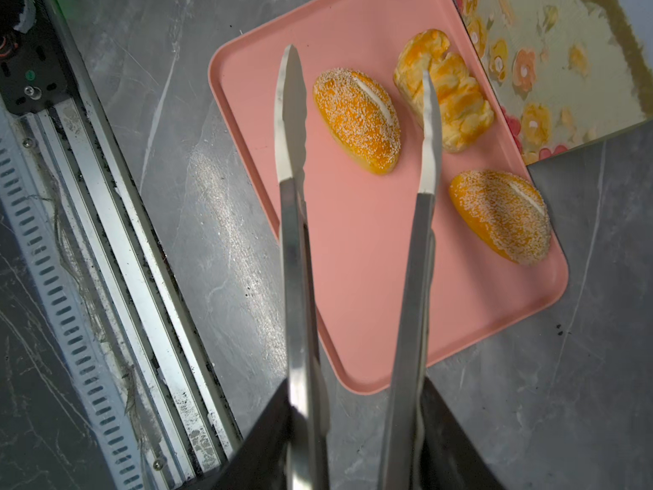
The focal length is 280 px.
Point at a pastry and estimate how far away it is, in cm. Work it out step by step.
Pixel: (468, 117)
Opposite edges: (409, 41), (473, 141)
Apparent size = √((473 − 409)² + (141 − 41)²) = 119 px
Physical size ≈ 10.9 cm
Depth = focal length × physical size ÷ apparent size = 280 × 10.9 ÷ 119 = 25.6 cm
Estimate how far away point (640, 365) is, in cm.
31.6
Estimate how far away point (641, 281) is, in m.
0.317
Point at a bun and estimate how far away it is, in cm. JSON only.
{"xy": [499, 203], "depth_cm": 26.3}
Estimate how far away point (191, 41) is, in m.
0.317
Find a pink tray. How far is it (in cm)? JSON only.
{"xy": [353, 29], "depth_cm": 31.4}
